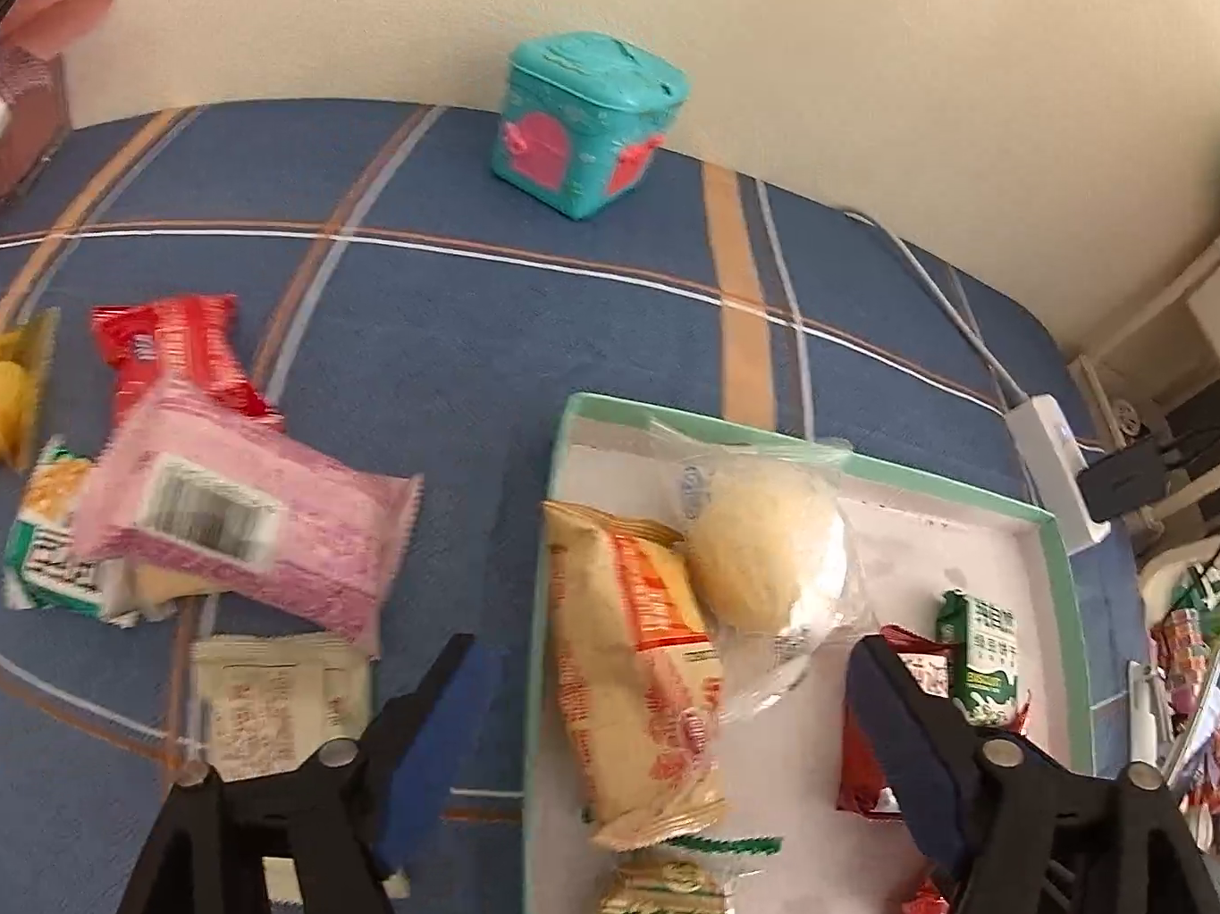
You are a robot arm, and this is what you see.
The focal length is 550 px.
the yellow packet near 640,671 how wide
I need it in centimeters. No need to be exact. 5 centimeters.
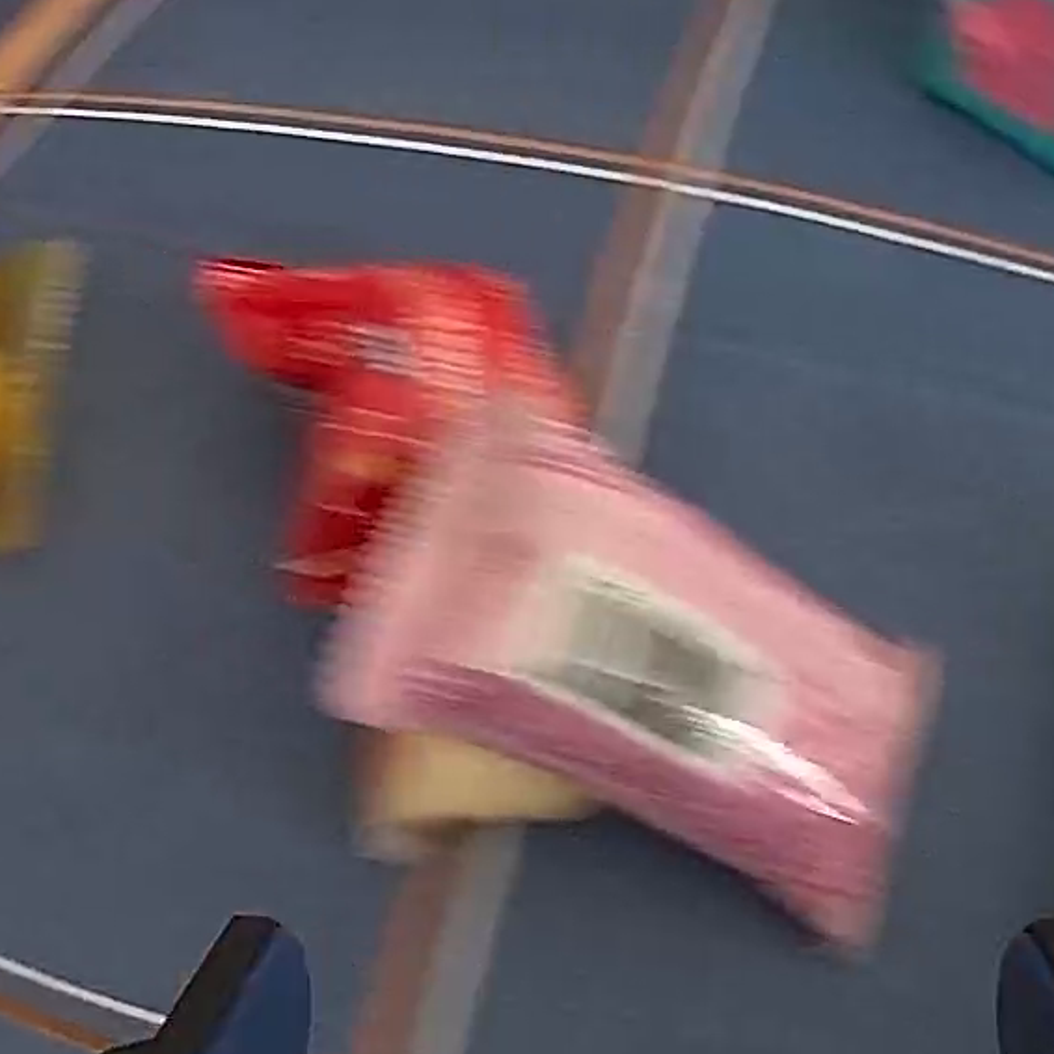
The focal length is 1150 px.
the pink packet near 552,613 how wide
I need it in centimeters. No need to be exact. 5 centimeters.
